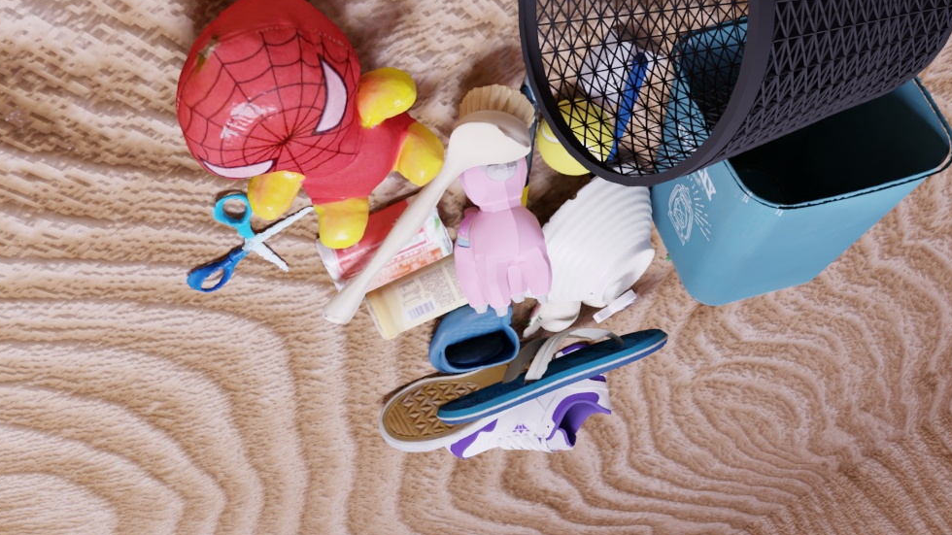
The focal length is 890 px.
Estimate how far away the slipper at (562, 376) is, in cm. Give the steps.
Opposite edges: (437, 416), (665, 331)
True size across the line of sight ≈ 28.0 cm
Apparent size = √((665 − 437)² + (416 − 331)²) = 243 px
Depth = focal length × true size / apparent size = 890 × 28.0 / 243 = 102.6 cm
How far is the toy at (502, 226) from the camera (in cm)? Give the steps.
Opposite edges: (471, 168), (504, 314)
True size across the line of sight ≈ 13.4 cm
Apparent size = √((504 − 471)² + (314 − 168)²) = 150 px
Depth = focal length × true size / apparent size = 890 × 13.4 / 150 = 79.5 cm
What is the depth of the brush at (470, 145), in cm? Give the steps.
Opposite edges: (502, 84), (345, 324)
True size across the line of sight ≈ 23.8 cm
Apparent size = √((502 − 345)² + (324 − 84)²) = 287 px
Depth = focal length × true size / apparent size = 890 × 23.8 / 287 = 73.8 cm
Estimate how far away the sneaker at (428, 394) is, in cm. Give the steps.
Opposite edges: (383, 404), (537, 351)
True size across the line of sight ≈ 20.3 cm
Apparent size = √((537 − 383)² + (404 − 351)²) = 163 px
Depth = focal length × true size / apparent size = 890 × 20.3 / 163 = 110.8 cm
